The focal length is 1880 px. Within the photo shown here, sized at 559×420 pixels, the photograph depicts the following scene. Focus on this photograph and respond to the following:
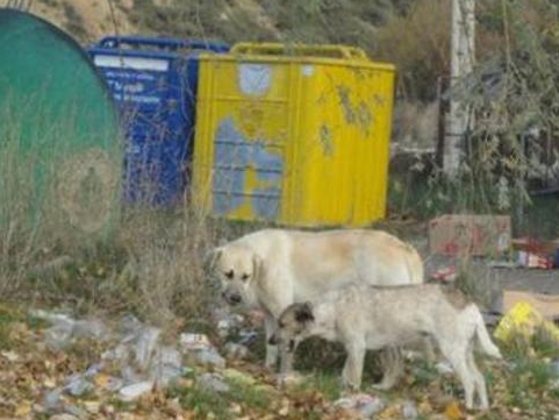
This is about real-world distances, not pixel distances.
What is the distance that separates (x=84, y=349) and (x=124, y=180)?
3.90m

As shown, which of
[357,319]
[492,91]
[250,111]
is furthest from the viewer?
[250,111]

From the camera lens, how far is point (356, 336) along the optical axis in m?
10.9

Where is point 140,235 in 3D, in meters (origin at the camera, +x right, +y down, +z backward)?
(-1.00, 0.18, -13.57)

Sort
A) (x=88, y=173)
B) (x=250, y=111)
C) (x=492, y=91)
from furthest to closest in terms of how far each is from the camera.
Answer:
(x=250, y=111), (x=88, y=173), (x=492, y=91)

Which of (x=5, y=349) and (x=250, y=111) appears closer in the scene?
(x=5, y=349)

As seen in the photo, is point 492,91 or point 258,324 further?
point 258,324

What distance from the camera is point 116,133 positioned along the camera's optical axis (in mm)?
15892

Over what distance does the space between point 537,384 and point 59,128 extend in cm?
513

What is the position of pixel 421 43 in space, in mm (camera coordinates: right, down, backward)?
(2380, -2791, -31582)

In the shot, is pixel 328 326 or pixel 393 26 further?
pixel 393 26

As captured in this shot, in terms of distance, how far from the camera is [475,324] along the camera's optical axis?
35.8 ft

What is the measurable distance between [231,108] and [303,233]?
1016 centimetres

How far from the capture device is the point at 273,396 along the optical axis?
10696 mm

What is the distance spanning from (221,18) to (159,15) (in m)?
4.50

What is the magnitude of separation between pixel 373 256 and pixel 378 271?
0.40 feet

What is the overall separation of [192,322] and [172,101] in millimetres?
9771

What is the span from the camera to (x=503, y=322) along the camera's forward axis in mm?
12810

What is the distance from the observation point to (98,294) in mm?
12968

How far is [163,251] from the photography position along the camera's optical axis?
12792 millimetres

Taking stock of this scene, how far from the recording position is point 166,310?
1226 centimetres

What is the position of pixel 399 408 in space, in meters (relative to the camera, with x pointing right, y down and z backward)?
(0.68, 1.13, -10.66)

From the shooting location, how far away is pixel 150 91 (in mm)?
22748
